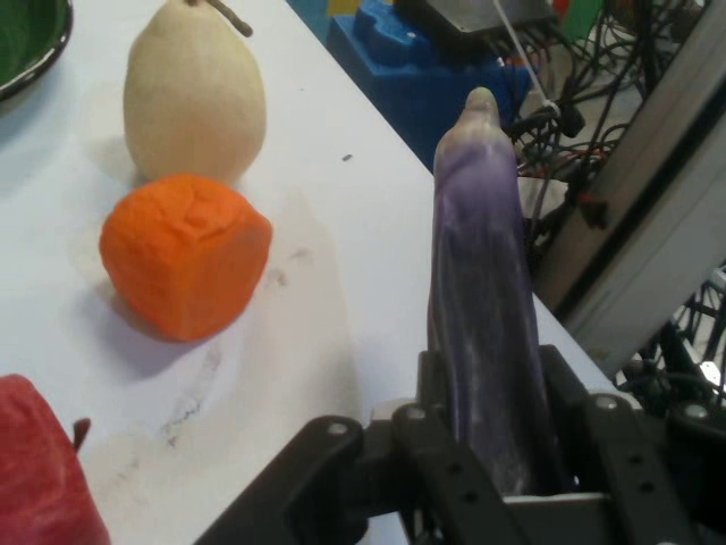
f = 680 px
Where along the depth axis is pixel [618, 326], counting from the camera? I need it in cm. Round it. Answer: 66 cm, roughly.
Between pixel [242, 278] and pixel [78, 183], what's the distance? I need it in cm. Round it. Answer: It comes to 11 cm.
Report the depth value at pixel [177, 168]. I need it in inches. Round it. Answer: I'd say 13 in.
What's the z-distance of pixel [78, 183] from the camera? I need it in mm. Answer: 336 mm.
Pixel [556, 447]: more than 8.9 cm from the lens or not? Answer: Yes.
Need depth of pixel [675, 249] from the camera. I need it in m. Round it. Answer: Roughly 0.57 m from the viewpoint.
